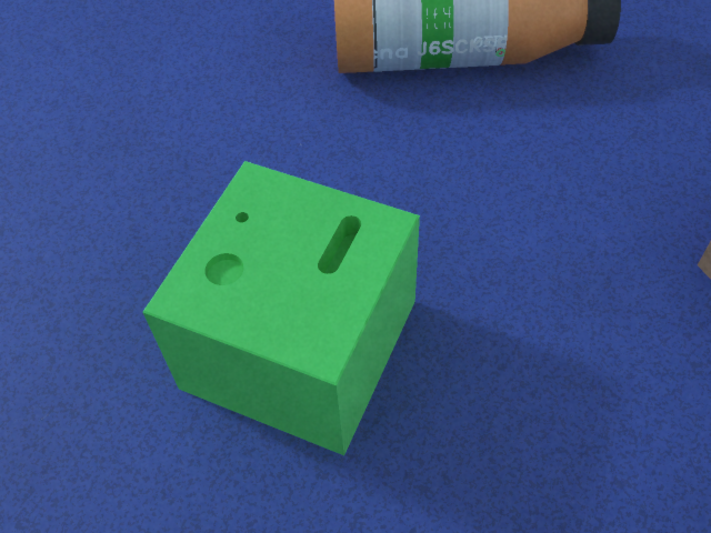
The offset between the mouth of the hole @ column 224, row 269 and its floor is 0.3 cm.
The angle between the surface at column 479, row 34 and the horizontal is 74°.
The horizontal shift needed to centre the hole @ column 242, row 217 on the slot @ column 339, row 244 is 3.2 cm.
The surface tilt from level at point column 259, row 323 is 0°.
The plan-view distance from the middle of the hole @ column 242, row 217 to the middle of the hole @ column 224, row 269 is 2.0 cm.
